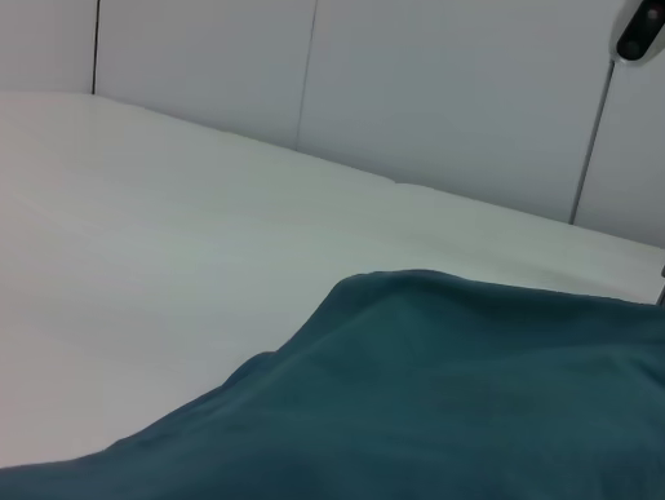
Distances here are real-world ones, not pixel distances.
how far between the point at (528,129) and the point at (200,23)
0.491 metres
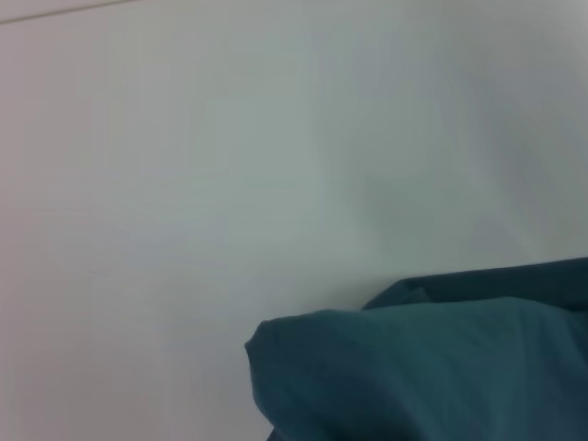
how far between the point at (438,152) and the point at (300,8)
0.132 metres
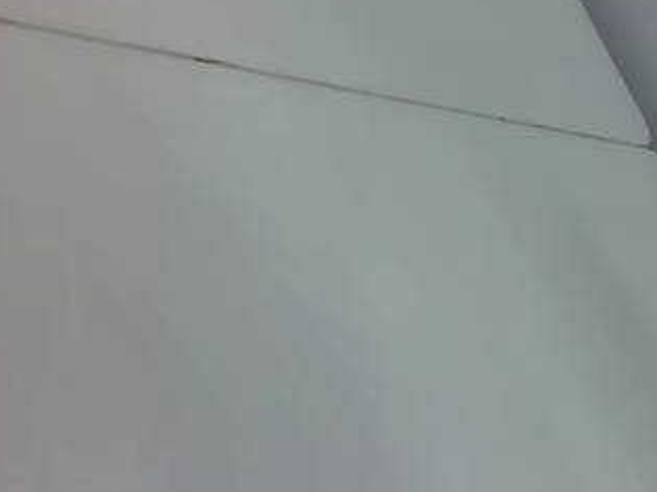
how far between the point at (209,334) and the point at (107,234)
0.052 metres
